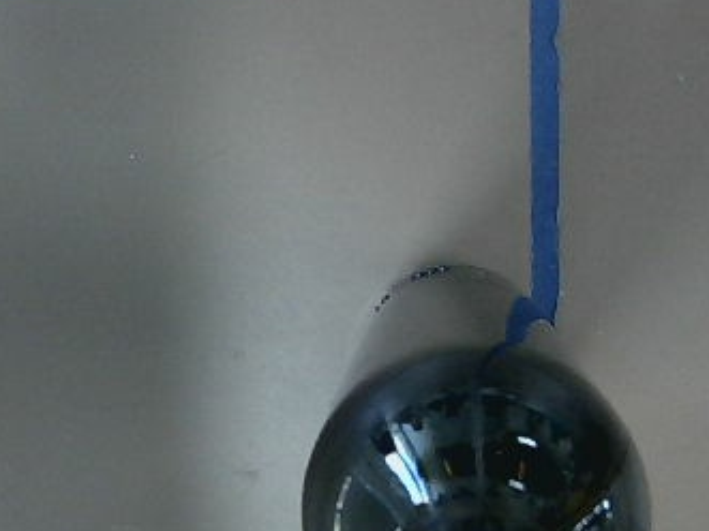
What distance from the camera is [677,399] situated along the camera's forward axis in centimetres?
34.8

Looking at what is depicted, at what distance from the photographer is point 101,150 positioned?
1.148 ft

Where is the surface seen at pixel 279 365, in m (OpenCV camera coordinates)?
(-0.027, 0.036, 0.357)

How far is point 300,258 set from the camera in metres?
0.351

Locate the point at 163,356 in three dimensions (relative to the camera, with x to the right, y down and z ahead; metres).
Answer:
(-0.069, 0.033, 0.360)

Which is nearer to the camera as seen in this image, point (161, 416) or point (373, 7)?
point (373, 7)

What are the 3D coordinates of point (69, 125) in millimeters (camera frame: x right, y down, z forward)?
(-99, -49, 349)

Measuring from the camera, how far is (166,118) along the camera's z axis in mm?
346

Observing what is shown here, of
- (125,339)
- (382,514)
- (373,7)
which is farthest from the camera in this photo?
(125,339)

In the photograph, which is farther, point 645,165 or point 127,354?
point 127,354

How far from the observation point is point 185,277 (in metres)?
0.355

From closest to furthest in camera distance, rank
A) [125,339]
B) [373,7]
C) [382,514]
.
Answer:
[382,514], [373,7], [125,339]

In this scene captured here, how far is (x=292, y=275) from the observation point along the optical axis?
13.84 inches

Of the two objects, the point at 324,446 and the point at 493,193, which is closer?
the point at 324,446

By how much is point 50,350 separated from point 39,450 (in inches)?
1.54

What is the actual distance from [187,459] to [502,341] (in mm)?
185

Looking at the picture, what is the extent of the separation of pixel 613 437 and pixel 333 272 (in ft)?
0.558

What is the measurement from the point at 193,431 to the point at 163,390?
0.019 m

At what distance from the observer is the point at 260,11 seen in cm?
33.8

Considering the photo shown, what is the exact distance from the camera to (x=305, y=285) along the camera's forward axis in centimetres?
35.2

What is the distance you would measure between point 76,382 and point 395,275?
0.406 ft

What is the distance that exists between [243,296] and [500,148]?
104 mm

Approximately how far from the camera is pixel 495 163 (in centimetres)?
34.0
